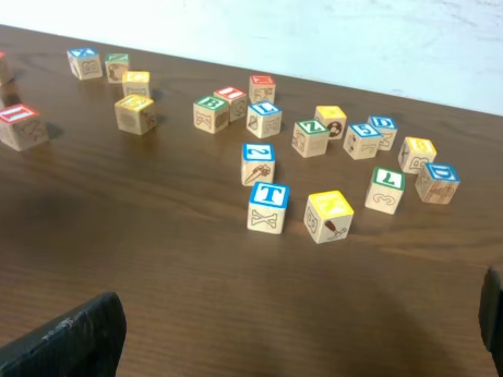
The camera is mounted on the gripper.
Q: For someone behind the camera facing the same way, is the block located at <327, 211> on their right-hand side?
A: yes
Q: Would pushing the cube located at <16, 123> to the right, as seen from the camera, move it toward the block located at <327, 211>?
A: yes
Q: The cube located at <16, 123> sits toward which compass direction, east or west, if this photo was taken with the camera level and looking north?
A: west
